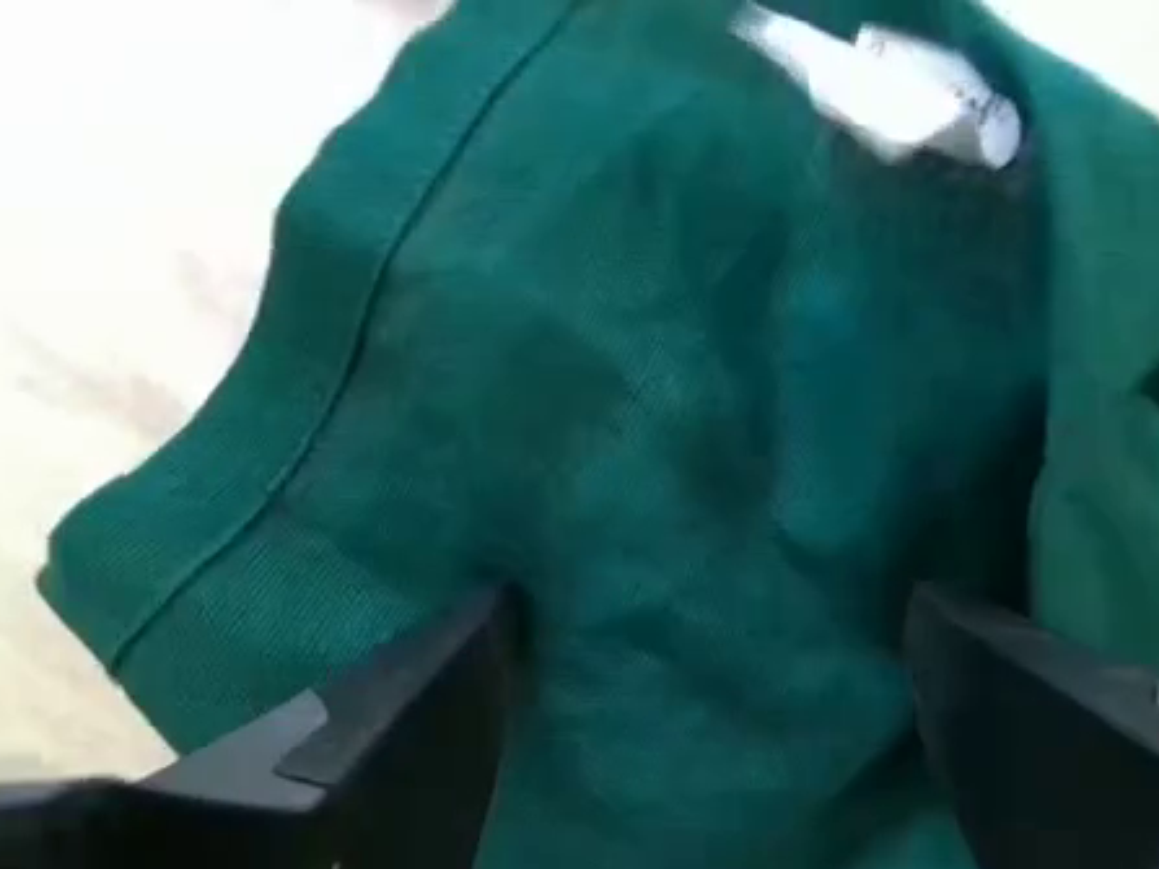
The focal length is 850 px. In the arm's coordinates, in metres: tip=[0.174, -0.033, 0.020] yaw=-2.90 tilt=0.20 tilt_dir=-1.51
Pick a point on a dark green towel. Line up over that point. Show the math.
Dark green towel: at (688, 372)
Spot straight below the gripper: (715, 603)
Error right in the image ≈ -0.004 m
Error up in the image ≈ 0.031 m
Image right, in the arm's axes = (cos(yaw), sin(yaw)) = (cos(-2.90), sin(-2.90)) = (-0.971, -0.239)
Image up, in the arm's axes = (-sin(yaw), cos(yaw)) = (0.239, -0.971)
Move = error right × image right + error up × image up = -0.004 × (-0.971, -0.239) + 0.031 × (0.239, -0.971) = (0.011, -0.029) m
Goal = tip + move = (0.174, -0.033) + (0.011, -0.029) = (0.185, -0.062) m
Length of the move = √(0.011² + (-0.029)²) = 0.031 m
Lined up before moving (within 0.02 m)? 0.031 ≥ 0.02, so no
